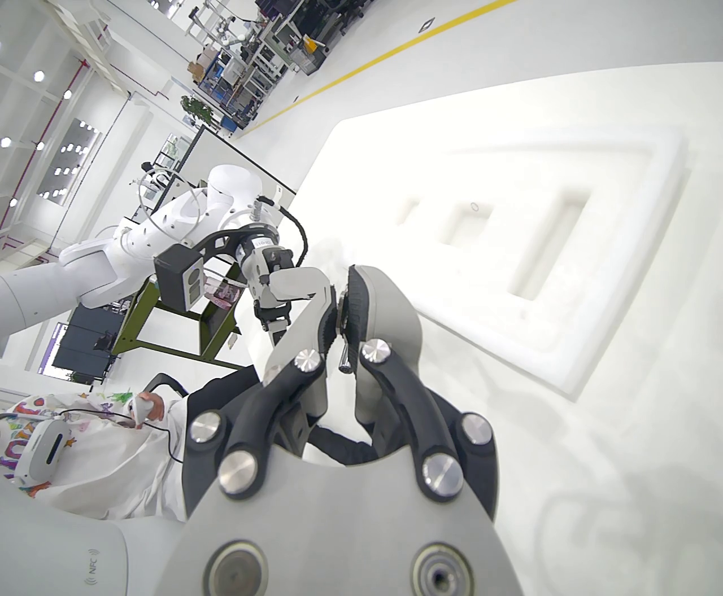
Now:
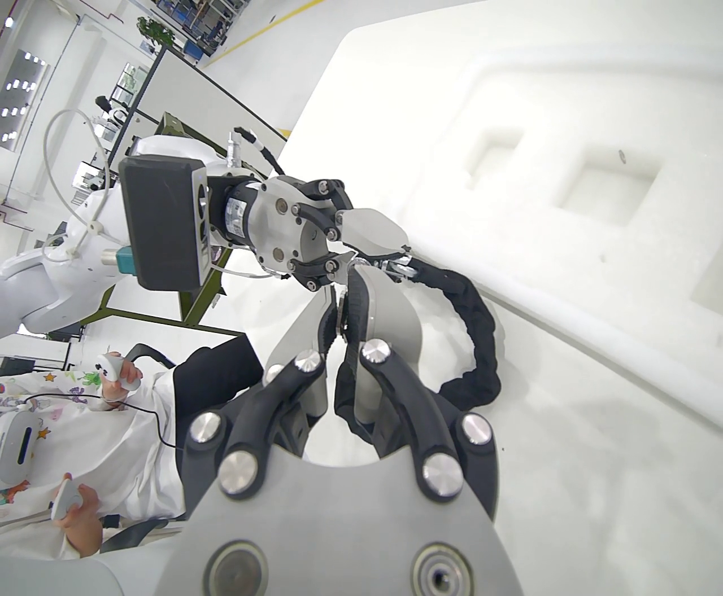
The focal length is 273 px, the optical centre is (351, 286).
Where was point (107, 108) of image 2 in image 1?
[151, 172]
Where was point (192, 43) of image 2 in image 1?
[228, 118]
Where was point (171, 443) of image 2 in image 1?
[180, 459]
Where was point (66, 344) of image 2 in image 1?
[89, 387]
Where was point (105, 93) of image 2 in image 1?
[150, 159]
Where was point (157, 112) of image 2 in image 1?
[194, 179]
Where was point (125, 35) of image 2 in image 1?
[169, 110]
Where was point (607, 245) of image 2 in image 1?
[465, 264]
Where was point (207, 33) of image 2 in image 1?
[240, 110]
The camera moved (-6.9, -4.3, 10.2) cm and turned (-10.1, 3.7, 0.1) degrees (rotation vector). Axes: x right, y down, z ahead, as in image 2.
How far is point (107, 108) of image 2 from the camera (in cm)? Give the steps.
In image 1: (151, 172)
Lens distortion: too large to triangulate
Depth by eye ~ 407.2 cm
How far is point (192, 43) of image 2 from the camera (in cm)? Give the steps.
In image 1: (228, 118)
Lens distortion: too large to triangulate
Depth by eye ~ 438.5 cm
